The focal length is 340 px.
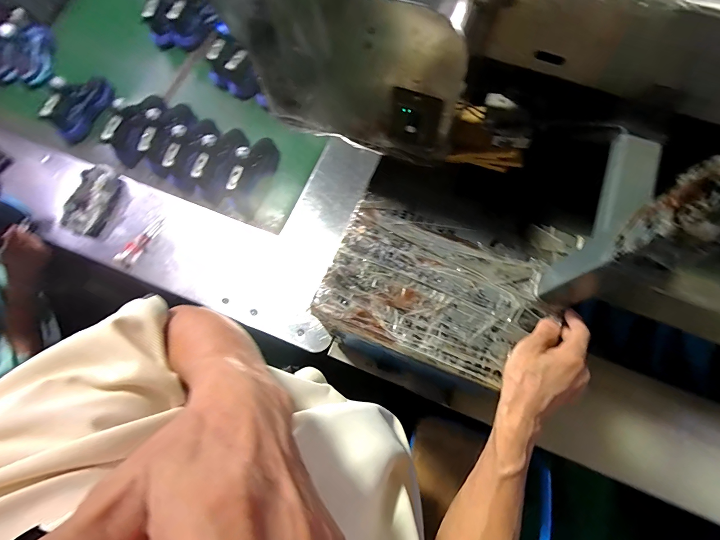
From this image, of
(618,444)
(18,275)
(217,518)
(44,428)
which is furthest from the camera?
(18,275)

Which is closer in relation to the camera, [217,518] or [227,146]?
[217,518]

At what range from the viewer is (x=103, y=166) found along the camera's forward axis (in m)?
0.929

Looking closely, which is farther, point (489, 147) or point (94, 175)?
point (94, 175)

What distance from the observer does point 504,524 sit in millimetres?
337

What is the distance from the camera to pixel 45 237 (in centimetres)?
91.8

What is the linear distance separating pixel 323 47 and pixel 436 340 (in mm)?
357

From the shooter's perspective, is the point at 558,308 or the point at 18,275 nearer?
the point at 558,308

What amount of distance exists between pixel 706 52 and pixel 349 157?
0.754 metres

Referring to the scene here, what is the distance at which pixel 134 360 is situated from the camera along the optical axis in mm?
260

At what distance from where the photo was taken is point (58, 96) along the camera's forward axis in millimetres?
914

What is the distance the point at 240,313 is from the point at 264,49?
62.0 centimetres

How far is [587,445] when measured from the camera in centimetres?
77.4

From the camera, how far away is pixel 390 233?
0.471 metres

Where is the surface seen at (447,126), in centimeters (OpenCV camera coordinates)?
(10.0, -16.5, 39.4)

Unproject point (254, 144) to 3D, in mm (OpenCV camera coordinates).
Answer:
(-308, -367, 1002)

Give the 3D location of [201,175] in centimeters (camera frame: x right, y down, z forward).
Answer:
(-42.8, -25.5, 92.5)

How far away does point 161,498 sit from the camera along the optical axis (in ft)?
0.364

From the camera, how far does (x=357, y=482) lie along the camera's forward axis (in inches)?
11.82

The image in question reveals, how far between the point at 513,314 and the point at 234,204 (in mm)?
835

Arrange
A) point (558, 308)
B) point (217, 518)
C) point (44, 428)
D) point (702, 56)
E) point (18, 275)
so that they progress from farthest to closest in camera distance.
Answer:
point (18, 275), point (558, 308), point (702, 56), point (44, 428), point (217, 518)

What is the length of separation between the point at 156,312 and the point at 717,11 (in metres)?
0.527

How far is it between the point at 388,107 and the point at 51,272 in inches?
39.58
